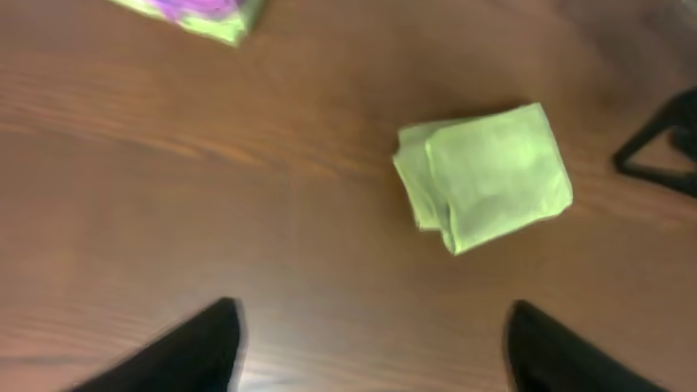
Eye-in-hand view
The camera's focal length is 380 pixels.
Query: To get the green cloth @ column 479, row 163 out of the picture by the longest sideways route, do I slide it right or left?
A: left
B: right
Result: A
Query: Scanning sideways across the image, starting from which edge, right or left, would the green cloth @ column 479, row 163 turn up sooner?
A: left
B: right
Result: B
